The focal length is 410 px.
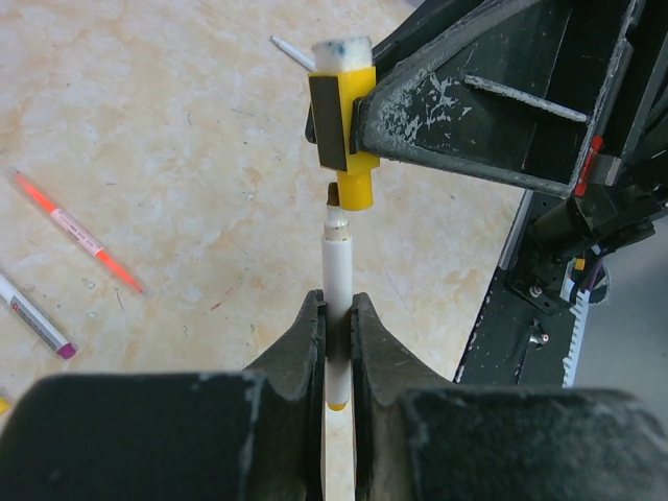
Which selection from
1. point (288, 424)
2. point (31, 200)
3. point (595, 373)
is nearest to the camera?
point (288, 424)

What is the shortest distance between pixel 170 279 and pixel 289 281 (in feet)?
0.33

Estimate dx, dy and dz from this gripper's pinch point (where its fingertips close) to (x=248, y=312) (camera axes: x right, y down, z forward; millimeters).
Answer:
(-79, 34, 201)

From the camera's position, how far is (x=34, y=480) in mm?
30

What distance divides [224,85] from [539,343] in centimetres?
44.2

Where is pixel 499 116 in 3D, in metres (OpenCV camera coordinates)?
(0.046, -0.039, 0.117)

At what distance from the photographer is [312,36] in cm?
51.8

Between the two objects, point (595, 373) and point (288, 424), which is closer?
point (288, 424)

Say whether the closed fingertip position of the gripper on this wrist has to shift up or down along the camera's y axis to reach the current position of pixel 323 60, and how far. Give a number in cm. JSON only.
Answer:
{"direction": "up", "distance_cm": 6.1}

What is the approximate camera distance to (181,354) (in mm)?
318

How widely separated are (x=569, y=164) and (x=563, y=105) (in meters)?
0.02

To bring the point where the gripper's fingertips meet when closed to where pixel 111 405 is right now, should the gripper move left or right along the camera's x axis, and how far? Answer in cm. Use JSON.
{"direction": "left", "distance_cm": 2.0}

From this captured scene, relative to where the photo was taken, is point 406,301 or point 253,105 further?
point 253,105

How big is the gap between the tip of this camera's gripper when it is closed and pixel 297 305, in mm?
225

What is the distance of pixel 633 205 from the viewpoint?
0.38m

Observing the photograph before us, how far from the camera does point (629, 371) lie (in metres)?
0.48

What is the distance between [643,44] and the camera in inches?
4.98

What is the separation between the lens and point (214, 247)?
36.1 cm

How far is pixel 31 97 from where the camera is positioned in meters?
0.35

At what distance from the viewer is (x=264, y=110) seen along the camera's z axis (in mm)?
443

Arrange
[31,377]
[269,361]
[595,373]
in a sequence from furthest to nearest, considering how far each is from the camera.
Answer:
[595,373] > [31,377] > [269,361]

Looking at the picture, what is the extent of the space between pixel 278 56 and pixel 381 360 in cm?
47.8

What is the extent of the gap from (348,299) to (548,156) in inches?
3.06

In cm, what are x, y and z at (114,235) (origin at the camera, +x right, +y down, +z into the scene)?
(-18.6, -1.3, 33.5)

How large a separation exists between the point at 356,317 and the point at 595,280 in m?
0.52

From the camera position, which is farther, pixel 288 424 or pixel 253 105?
pixel 253 105

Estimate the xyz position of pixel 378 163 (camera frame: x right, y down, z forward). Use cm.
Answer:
(1.0, -2.2, 10.1)
